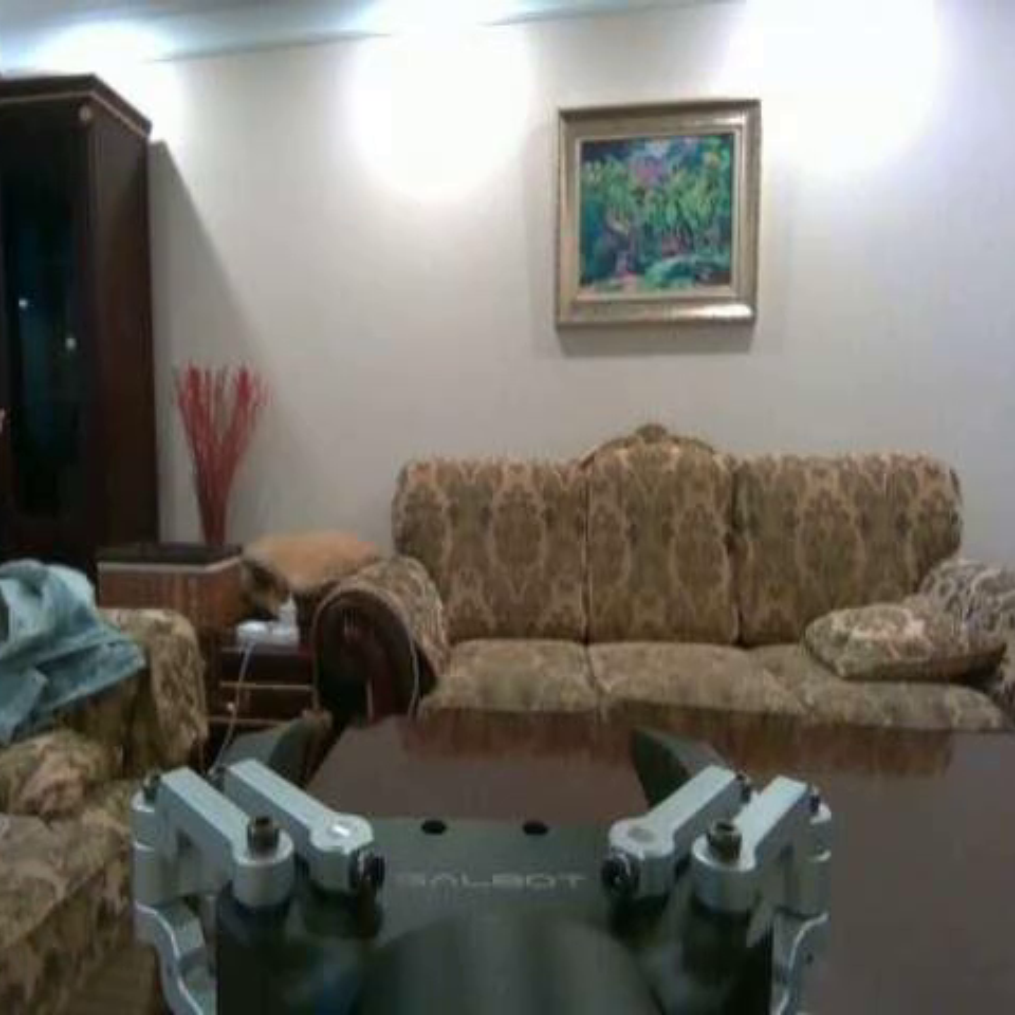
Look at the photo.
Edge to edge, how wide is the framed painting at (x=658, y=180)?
80.9cm.

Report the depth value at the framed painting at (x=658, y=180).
286.0cm.

